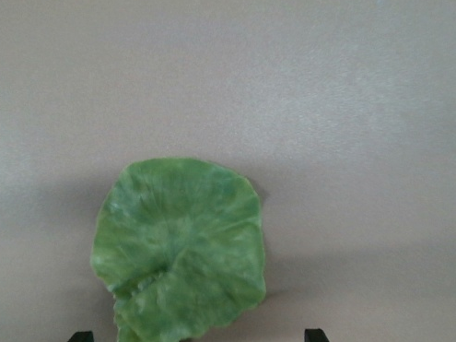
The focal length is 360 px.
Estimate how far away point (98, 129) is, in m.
0.21
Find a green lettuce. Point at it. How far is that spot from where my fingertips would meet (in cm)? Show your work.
Where the fingertips would meet: pixel (200, 335), depth ≈ 16.4 cm
Green lettuce: pixel (178, 254), depth ≈ 22.0 cm
Ahead = object depth − fingertip depth = 22.0 − 16.4 = 5.6 cm
Right of the fingertips ≈ -1.7 cm
Down from the fingertips ≈ -2.9 cm
Distance = √(ahead² + right² + down²) = √(5.6² + (-1.7)² + (-2.9)²) = 6.5 cm
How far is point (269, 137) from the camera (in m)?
0.21
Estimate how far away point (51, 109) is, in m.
0.21
